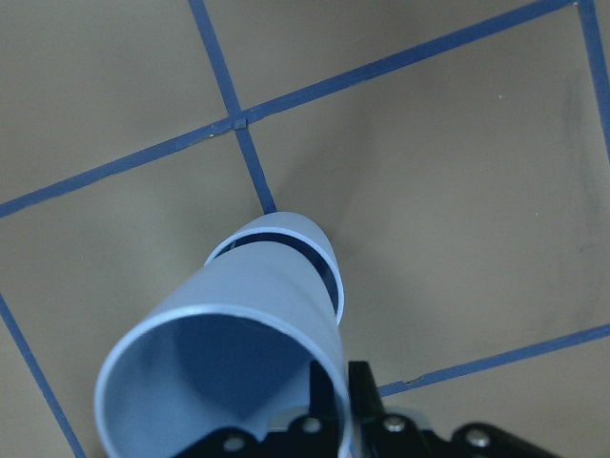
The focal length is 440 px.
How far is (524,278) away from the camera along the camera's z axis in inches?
12.85

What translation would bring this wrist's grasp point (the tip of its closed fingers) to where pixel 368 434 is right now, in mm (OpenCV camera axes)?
(4, -7, -48)

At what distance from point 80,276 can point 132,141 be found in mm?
118

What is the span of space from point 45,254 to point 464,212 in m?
0.32

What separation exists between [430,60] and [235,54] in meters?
0.13

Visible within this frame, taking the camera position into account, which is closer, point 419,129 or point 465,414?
point 419,129

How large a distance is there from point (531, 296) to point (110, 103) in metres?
0.34

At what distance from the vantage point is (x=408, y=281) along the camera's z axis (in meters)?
0.33

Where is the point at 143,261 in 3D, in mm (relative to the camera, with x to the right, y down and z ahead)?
(-131, 28, 344)

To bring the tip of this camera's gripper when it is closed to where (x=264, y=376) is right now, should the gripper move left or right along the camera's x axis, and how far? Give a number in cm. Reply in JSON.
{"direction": "left", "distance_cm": 3.3}

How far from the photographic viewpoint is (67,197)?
0.34m

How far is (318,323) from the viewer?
0.521ft

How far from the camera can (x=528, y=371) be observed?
0.34 m

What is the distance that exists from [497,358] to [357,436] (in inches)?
10.17

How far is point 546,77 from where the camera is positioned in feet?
0.97

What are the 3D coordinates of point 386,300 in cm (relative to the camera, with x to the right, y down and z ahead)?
(5.8, 5.7, 33.7)

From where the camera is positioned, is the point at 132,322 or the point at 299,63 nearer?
the point at 299,63

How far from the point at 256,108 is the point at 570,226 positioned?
24.0 cm

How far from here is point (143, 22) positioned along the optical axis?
0.30m

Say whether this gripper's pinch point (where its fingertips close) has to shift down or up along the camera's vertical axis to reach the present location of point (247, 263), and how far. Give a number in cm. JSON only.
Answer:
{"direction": "up", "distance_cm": 4.4}

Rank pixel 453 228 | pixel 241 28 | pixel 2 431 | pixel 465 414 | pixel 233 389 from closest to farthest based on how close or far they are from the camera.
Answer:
pixel 233 389, pixel 241 28, pixel 453 228, pixel 465 414, pixel 2 431

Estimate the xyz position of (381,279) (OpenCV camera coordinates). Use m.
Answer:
(0.054, 0.040, 0.334)

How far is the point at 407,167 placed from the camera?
1.029ft

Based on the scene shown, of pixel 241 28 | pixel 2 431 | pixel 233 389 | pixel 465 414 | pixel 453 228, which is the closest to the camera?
pixel 233 389

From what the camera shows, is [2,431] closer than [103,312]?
No

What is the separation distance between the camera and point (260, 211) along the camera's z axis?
32.8cm

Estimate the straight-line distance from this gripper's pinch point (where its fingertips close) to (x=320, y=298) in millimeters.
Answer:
47
